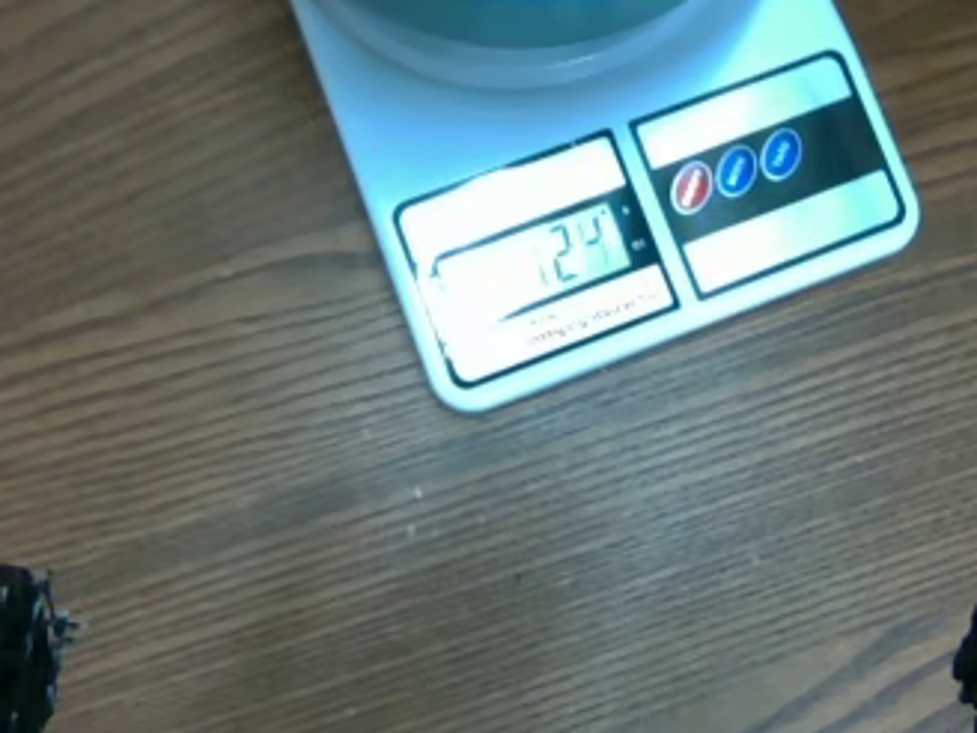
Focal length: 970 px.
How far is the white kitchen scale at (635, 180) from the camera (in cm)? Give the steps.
Physical span: about 14.9 cm
Opposite edges: (360, 179), (828, 3)
Apparent span = sqrt((828 - 360)^2 + (179 - 3)^2) = 500 px
Distance = focal length * physical span / apparent span = 970 * 14.9 / 500 = 28.9 cm
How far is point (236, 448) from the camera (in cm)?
28.1
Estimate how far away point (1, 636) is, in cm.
8.8
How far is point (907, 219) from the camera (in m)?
0.28
